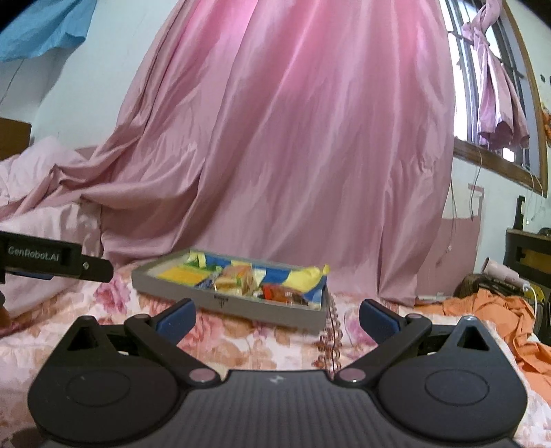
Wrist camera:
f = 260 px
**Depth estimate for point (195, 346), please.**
379 millimeters

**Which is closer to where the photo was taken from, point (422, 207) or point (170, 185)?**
point (170, 185)

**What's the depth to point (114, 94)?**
760 millimeters

